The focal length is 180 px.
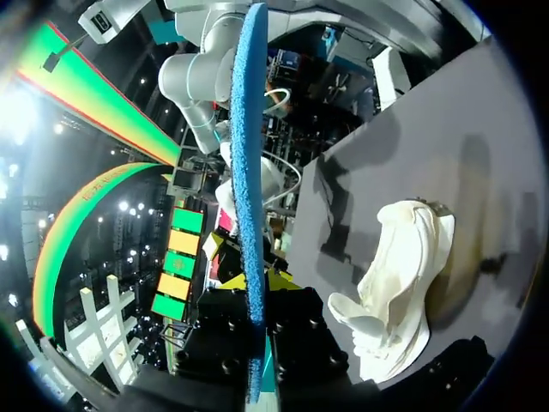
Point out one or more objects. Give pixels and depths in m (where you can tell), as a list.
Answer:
- shoe (400, 283)
- insole (248, 172): 0.053 m

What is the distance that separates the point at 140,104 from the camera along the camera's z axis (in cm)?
402.6

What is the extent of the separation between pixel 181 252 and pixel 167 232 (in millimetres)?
1020

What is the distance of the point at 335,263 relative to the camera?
0.48 meters

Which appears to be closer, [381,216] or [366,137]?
[381,216]

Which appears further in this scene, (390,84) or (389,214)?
(390,84)

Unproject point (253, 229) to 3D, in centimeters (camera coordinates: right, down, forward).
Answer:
(-0.5, 0.8, 5.9)

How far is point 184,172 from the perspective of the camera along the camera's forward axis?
224.1 cm

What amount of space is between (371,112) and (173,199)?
23.650 feet

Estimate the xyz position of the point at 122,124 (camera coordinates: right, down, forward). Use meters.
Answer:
(-3.642, -2.006, 3.104)

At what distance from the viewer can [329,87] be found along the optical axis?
104.61 inches

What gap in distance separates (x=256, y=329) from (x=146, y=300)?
8599 mm

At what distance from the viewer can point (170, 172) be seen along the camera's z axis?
5.57 m

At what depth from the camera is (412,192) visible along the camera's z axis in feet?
0.82

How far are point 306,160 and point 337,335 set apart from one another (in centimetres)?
253.7

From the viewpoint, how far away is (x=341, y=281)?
421 millimetres

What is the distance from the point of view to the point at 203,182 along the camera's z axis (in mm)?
2351

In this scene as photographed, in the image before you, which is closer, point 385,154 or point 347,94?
point 385,154
